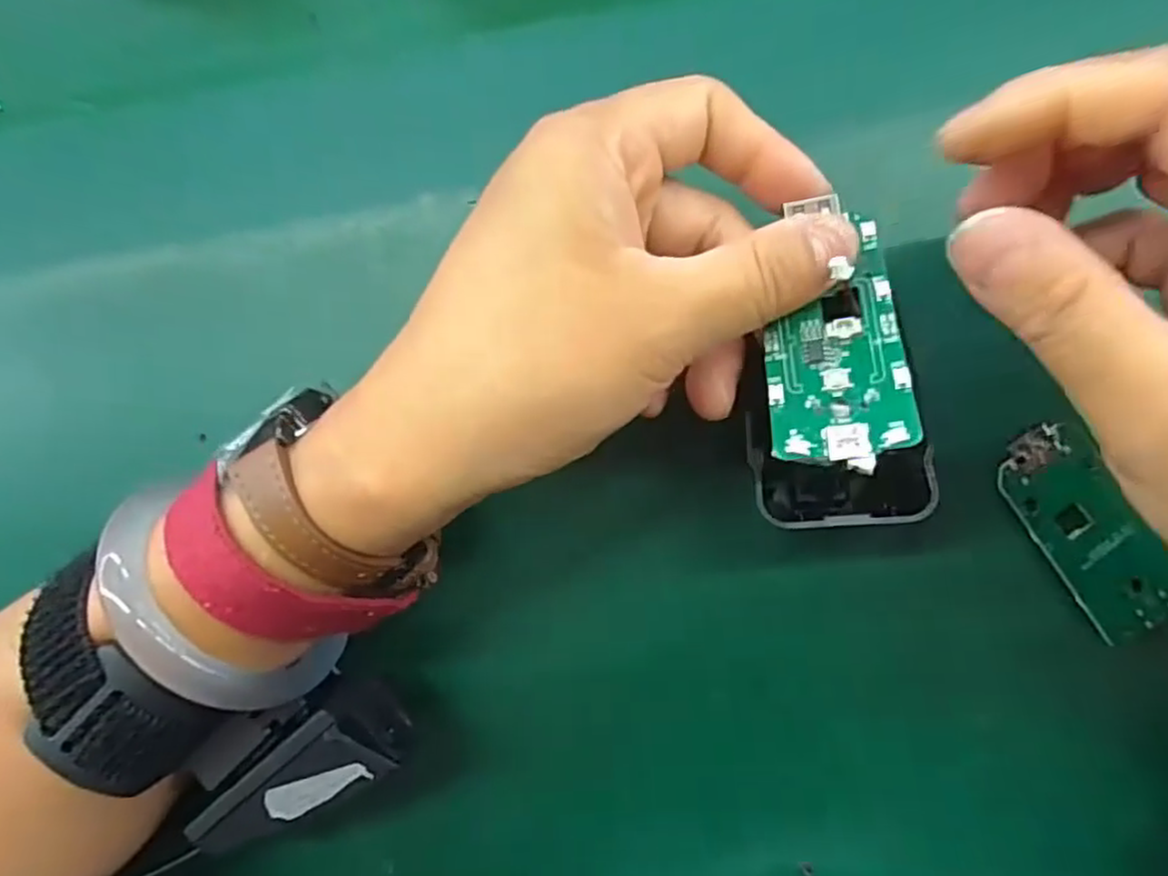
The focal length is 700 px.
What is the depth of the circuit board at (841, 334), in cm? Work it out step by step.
Edges: (811, 198), (869, 471)
Physical size ≈ 6.6 cm
Apparent size = √((869 − 811)² + (471 − 198)²) = 279 px
Distance from the camera = focal length × physical size ÷ apparent size = 700 × 6.6 ÷ 279 = 16.6 cm
